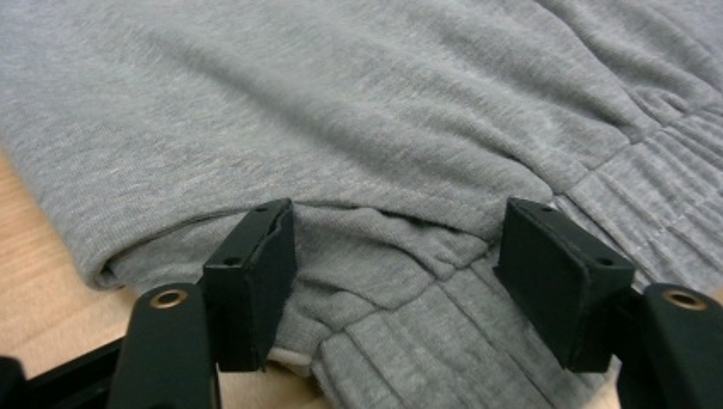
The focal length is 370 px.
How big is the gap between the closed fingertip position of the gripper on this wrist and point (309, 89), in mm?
59

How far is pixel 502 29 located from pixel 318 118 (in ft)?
0.320

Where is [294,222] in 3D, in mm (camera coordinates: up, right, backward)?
(-4, -17, -93)

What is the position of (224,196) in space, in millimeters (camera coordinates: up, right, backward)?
(2, -38, -101)

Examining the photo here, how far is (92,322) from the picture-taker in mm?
99

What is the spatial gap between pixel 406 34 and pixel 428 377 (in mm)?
138

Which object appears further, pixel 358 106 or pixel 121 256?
pixel 358 106

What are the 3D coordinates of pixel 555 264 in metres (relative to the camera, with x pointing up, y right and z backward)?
(-0.012, 0.039, -0.074)

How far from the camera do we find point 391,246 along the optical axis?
99 millimetres

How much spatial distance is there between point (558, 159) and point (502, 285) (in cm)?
4.9

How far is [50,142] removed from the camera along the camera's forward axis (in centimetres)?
10.9

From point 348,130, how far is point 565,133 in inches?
3.02

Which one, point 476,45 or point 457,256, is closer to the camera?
point 457,256

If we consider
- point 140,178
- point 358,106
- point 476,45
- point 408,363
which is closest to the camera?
point 408,363

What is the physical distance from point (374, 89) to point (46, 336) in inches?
4.84

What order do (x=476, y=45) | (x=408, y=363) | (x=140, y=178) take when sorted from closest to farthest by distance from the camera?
(x=408, y=363) < (x=140, y=178) < (x=476, y=45)

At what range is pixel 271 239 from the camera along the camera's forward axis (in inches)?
3.06

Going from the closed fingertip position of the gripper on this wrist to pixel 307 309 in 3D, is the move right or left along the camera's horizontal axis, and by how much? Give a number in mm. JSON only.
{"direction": "left", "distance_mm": 23}

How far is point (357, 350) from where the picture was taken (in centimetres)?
8.4

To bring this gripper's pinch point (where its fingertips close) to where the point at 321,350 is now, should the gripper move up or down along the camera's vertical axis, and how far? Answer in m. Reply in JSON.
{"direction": "down", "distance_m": 0.026}

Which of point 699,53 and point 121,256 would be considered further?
point 699,53

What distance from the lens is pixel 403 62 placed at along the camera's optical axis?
14.3cm

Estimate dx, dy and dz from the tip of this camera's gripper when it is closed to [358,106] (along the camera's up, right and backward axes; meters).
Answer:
(0.040, -0.011, -0.010)

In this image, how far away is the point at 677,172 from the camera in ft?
0.387

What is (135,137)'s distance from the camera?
11.3cm

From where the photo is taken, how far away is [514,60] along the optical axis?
15.0 cm

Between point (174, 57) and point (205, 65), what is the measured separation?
0.57 inches
